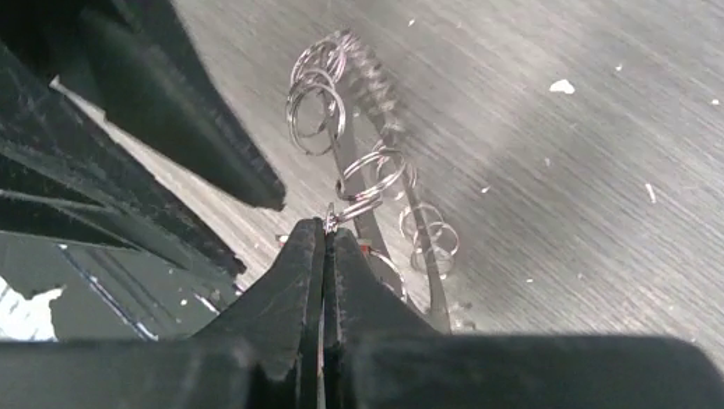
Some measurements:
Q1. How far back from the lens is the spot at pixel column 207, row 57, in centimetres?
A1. The spot at pixel column 207, row 57 appears at a camera distance of 34.0 centimeters.

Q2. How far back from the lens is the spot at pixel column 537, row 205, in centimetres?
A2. The spot at pixel column 537, row 205 appears at a camera distance of 30.3 centimeters.

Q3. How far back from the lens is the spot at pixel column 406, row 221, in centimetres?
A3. The spot at pixel column 406, row 221 appears at a camera distance of 31.8 centimeters.

